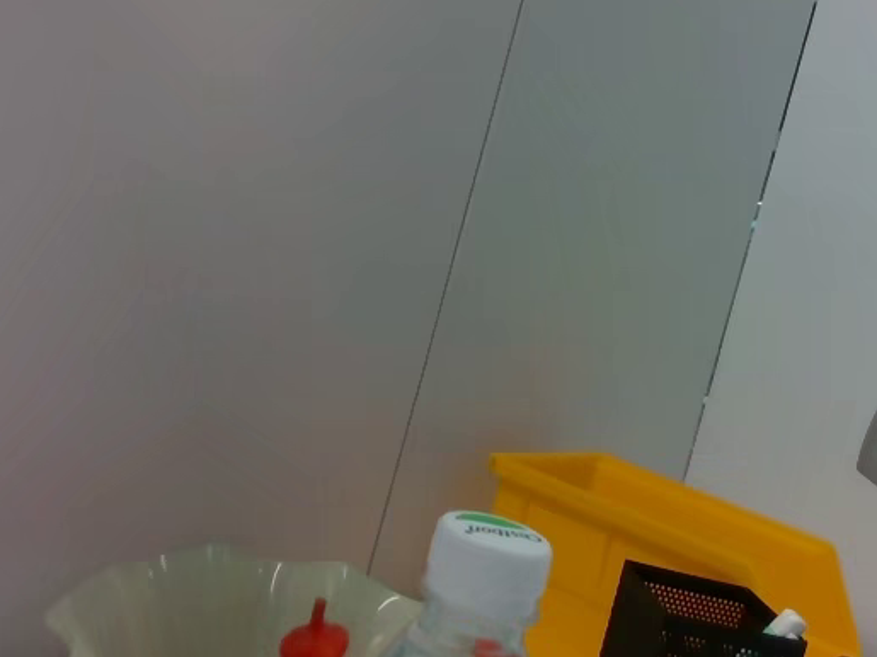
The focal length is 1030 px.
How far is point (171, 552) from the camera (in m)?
0.527
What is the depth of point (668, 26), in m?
0.787
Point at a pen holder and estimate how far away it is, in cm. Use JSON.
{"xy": [675, 620], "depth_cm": 47.2}
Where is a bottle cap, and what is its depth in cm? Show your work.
Pixel: (489, 564)
Endpoints: (431, 550), (546, 583)
Apparent size = sqrt((546 - 431)^2 + (583 - 550)^2) = 120 px
Actual size ≈ 3.1 cm
Distance = focal length * actual size / apparent size = 1030 * 3.1 / 120 = 26.6 cm
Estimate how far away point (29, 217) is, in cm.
43.5
